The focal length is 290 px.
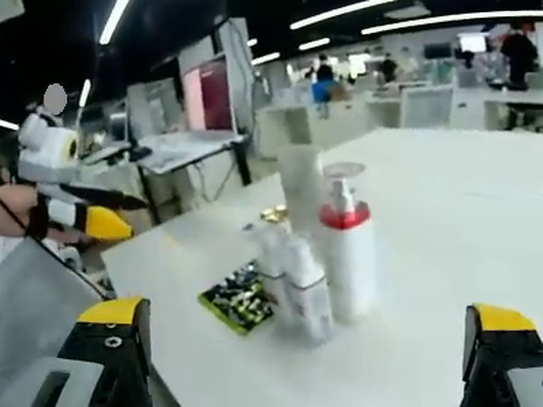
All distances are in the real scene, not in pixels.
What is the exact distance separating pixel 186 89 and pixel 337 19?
15.495ft

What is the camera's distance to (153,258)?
0.500 meters

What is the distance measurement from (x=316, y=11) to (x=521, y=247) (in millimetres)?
5268

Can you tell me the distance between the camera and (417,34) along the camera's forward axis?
13.200 feet

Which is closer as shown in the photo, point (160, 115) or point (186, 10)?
point (186, 10)

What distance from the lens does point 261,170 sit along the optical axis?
148.65 inches

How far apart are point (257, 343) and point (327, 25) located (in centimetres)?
544.6

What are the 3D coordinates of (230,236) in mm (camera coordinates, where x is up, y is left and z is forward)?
(-63, 76, 528)

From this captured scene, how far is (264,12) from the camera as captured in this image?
4.447 m

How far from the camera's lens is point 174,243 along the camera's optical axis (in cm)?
54.6

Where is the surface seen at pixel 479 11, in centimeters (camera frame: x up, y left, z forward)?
(339.0, -372.8, 330.1)

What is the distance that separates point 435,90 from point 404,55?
139.62 inches

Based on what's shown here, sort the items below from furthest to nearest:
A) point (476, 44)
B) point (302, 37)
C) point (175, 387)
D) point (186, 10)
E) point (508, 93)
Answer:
point (302, 37), point (476, 44), point (508, 93), point (186, 10), point (175, 387)

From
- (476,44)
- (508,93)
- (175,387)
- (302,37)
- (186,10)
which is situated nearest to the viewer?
(175,387)

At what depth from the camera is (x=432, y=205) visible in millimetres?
460

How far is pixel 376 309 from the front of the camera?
28.5 cm

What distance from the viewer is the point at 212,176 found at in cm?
109.4

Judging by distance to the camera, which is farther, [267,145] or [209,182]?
[267,145]

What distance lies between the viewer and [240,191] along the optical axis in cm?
77.0

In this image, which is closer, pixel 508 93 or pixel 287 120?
pixel 508 93

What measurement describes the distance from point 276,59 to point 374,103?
3137 mm

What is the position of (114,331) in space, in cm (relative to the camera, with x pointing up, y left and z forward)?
(-4.6, 5.5, 8.2)

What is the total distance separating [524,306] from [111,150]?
164.2 centimetres
